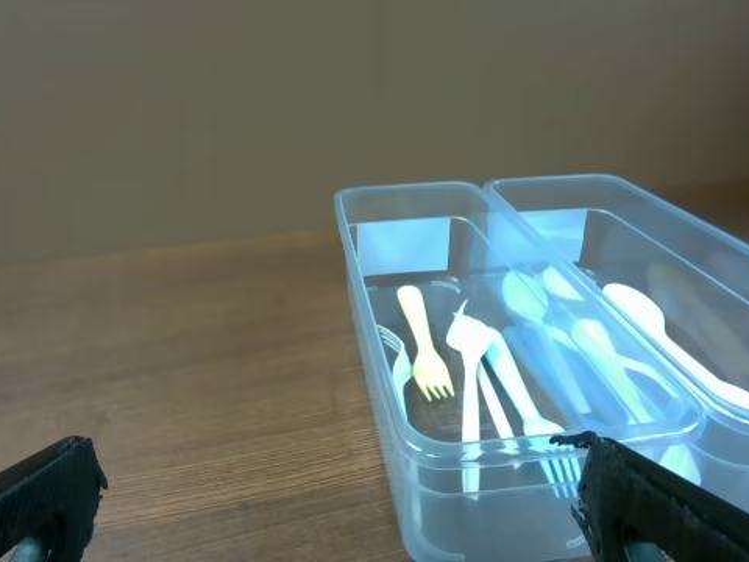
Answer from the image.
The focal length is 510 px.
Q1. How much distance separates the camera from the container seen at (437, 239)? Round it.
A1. 49 centimetres.

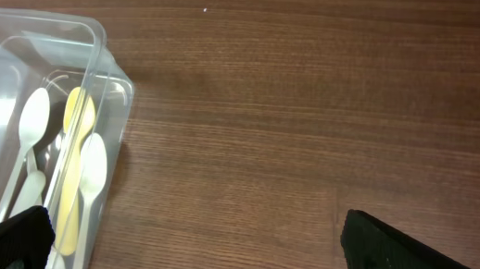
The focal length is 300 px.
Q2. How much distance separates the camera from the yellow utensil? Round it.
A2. 27 centimetres.

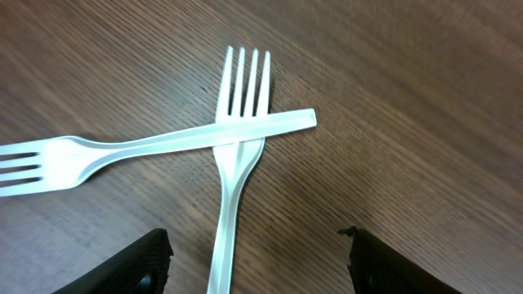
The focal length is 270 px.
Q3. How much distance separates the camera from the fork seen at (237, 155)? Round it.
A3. 14 centimetres.

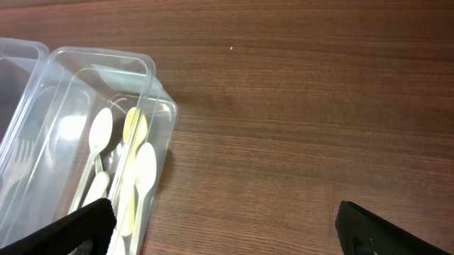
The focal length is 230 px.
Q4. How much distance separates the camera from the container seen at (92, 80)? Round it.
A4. 30 centimetres.

